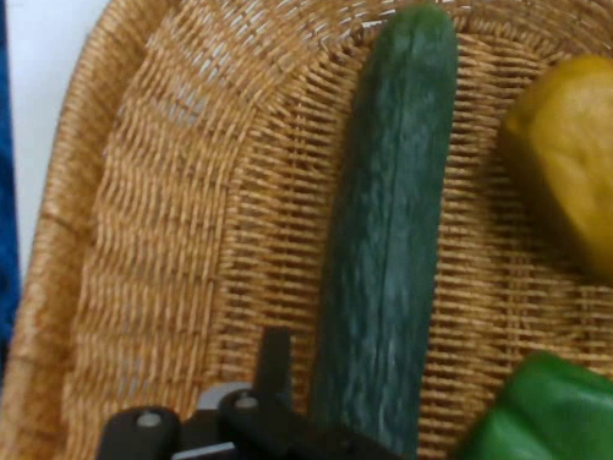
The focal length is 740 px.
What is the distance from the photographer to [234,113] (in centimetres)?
31.7

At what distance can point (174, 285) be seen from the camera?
29.3 cm

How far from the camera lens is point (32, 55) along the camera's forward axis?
369mm

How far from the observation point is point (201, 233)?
0.996 feet

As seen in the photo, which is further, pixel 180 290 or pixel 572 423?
pixel 180 290

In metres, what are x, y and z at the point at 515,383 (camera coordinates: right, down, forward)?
(0.064, 0.047, 0.228)

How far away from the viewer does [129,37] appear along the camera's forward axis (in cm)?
27.3

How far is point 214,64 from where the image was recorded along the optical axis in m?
0.308

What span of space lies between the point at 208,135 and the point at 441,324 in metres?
0.124

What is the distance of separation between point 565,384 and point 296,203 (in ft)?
0.440

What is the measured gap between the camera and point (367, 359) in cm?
22.5

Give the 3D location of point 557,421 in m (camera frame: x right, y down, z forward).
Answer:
(0.073, 0.056, 0.217)

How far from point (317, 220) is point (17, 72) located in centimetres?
17.4

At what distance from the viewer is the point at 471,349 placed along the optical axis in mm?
284

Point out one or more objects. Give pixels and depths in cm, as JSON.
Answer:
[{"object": "dark green cucumber", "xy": [387, 229], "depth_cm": 24.5}, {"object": "green pepper", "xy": [563, 415], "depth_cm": 21.7}, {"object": "woven basket", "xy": [142, 181], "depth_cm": 28.9}, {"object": "yellow pepper", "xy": [611, 179], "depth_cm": 24.4}]

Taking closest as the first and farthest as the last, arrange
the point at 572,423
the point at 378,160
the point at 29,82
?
the point at 572,423 → the point at 378,160 → the point at 29,82

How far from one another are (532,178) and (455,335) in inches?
2.69

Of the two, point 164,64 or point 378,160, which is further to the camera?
point 164,64
